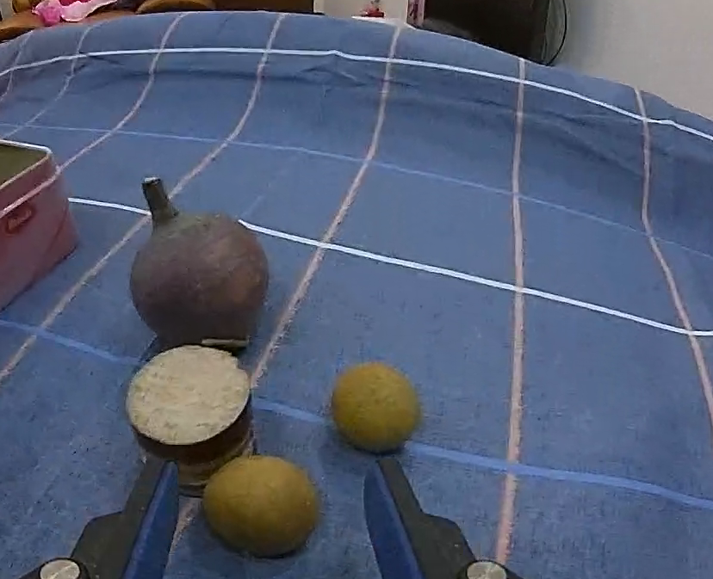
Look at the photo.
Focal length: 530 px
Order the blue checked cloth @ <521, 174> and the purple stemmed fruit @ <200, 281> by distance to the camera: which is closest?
the purple stemmed fruit

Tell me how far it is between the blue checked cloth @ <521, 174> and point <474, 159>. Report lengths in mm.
30 millimeters

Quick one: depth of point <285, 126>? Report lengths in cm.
32.8 centimeters

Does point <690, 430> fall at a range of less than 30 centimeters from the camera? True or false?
true

